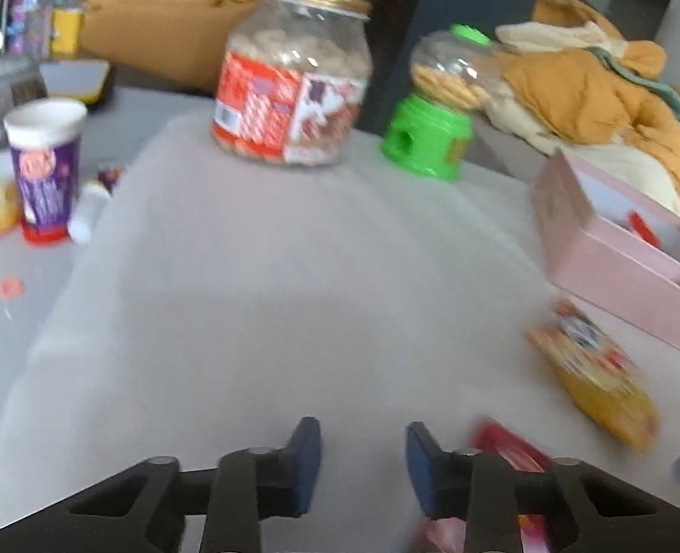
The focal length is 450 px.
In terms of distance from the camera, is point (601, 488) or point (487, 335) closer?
point (601, 488)

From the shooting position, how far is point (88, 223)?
0.388m

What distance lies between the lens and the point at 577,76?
3.074 ft

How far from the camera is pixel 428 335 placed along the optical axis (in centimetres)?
23.2

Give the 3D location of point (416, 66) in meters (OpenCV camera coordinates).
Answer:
(0.067, -0.195, 0.382)

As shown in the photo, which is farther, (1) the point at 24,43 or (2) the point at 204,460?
(1) the point at 24,43

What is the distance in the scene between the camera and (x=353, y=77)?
12.77 inches

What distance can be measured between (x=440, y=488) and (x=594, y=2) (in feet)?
6.925

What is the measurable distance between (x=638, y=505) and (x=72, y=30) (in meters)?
3.101

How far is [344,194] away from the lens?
0.335 meters

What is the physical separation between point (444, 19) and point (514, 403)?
1.535 metres

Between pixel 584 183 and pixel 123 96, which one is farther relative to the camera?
pixel 123 96

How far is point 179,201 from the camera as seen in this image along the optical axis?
270mm

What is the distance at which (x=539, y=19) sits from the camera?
4.315ft

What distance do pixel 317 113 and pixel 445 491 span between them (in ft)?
0.949

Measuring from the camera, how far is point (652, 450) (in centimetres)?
20.4

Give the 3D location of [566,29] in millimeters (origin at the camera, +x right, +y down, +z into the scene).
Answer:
(653, -753, 1076)

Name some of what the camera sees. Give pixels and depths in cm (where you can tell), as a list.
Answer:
- red bag [511,453]
- white cloth [239,317]: 20.5 cm
